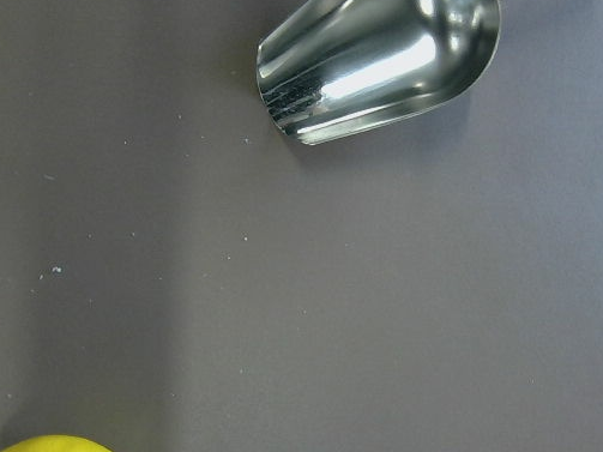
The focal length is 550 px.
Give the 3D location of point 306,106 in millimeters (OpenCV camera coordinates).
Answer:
(3, -74, 345)

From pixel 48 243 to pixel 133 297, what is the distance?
0.062 m

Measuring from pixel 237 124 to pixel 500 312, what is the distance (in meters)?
0.216

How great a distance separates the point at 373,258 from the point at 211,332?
117mm

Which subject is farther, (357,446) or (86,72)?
(357,446)

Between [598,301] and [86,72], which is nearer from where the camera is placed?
[86,72]

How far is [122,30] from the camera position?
13.79 inches

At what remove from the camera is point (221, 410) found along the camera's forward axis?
1.207 ft

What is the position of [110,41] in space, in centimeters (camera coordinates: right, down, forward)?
(-11.8, -11.5, 35.0)

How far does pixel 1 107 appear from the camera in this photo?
350 millimetres

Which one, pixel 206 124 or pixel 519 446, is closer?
pixel 206 124

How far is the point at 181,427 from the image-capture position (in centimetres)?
36.7

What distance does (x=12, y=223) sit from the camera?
0.354 meters

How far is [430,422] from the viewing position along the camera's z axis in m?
0.375

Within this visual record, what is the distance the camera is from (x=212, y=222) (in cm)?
36.0

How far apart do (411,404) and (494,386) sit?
59 mm

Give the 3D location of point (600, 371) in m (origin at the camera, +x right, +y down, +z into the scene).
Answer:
(0.209, 0.102, 0.379)

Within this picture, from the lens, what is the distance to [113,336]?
1.186 ft

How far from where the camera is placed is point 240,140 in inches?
14.08

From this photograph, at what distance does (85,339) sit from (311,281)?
5.86 inches

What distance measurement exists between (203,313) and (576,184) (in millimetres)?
265
